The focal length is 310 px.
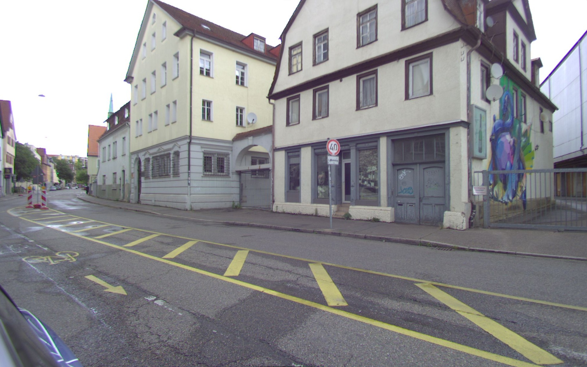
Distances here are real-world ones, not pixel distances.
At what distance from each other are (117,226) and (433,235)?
1001 centimetres

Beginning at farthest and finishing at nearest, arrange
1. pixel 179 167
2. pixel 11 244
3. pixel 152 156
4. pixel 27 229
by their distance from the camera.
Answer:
pixel 179 167, pixel 152 156, pixel 27 229, pixel 11 244

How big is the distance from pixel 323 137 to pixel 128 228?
8.49 meters

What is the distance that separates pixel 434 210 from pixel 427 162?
1.70 metres

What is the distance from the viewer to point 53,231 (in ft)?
28.7

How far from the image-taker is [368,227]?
1002 cm

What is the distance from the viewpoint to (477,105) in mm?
15865

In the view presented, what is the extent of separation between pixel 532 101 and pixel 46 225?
1853 inches

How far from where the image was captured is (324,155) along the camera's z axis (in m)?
13.9

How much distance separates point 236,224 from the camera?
11.7 metres

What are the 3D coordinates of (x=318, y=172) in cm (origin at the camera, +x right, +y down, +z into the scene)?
(133, -46, 1388)

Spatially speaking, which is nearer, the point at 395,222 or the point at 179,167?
the point at 395,222

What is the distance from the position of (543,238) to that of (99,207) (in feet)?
67.7

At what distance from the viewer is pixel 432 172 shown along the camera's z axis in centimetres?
1127

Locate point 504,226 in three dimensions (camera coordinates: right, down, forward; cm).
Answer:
(721, 142, 1020)

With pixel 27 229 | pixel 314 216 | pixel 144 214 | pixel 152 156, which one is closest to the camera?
pixel 27 229

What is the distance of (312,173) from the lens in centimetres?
1498

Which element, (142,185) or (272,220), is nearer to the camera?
(272,220)

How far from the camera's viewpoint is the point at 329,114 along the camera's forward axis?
1344 cm

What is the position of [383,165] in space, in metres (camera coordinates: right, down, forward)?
(3.70, -0.65, 11.99)

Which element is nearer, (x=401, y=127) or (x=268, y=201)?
(x=401, y=127)

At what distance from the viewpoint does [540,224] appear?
9922 mm

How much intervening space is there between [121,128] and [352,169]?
55.6 ft
